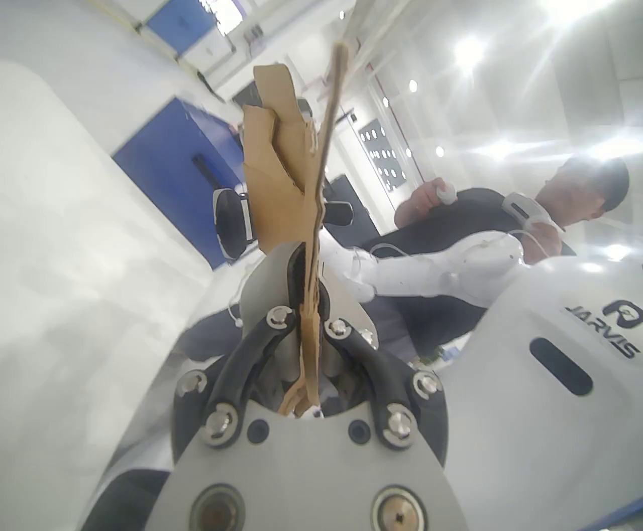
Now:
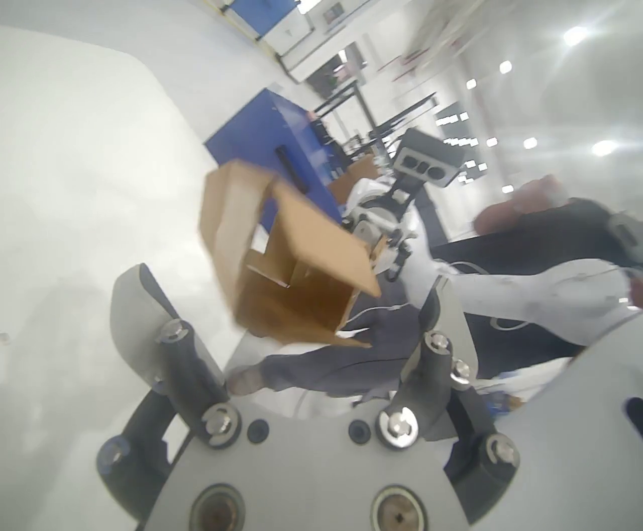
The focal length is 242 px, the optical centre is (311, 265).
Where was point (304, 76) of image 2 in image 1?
[230, 95]
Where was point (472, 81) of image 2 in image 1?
[385, 99]
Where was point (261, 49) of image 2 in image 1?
[182, 68]
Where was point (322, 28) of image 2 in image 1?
[243, 49]
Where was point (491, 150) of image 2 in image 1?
[407, 160]
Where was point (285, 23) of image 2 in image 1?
[205, 43]
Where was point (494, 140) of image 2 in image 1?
[408, 151]
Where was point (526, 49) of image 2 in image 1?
[429, 68]
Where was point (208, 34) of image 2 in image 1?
[122, 51]
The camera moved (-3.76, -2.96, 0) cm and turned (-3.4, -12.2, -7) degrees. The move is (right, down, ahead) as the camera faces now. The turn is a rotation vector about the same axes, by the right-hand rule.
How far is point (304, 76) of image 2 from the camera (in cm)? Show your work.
In image 1: (230, 95)
Lens distortion: small
With the camera's turn undone = (230, 95) rotated by (3.4, 12.2, 7) degrees = (304, 74)
Disparity in y = 74 - 76 = -2 px, too small to triangulate
Depth by eye: about 532.8 cm
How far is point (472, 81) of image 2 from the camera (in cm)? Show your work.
In image 1: (385, 99)
Lens distortion: too large to triangulate
Depth by eye: about 529.8 cm
